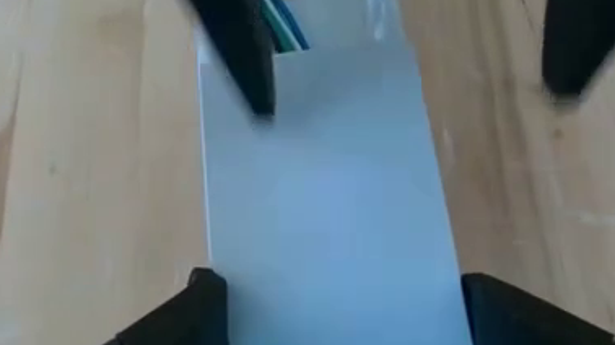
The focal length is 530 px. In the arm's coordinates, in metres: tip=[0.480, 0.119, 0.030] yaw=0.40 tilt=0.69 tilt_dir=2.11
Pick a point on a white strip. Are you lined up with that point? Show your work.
White strip: at (329, 213)
Where the gripper would land, going straight down: (353, 303)
Error right in the picture ≈ -0.004 m
Error up in the picture ≈ 0.017 m
Picture right, in the arm's axes = (cos(yaw), sin(yaw)) = (cos(0.40), sin(0.40)) = (0.921, 0.389)
Picture up, in the arm's axes = (-sin(yaw), cos(yaw)) = (-0.389, 0.921)
Move = error right * picture right + error up * picture up = -0.004 * (0.921, 0.389) + 0.017 * (-0.389, 0.921) = (-0.010, 0.014) m
Target = tip + move = (0.480, 0.119) + (-0.010, 0.014) = (0.470, 0.133) m
Distance to move = sqrt((-0.010)^2 + 0.014^2) = 0.017 m
Lined up (within 0.02 m)? 0.017 < 0.02, so yes
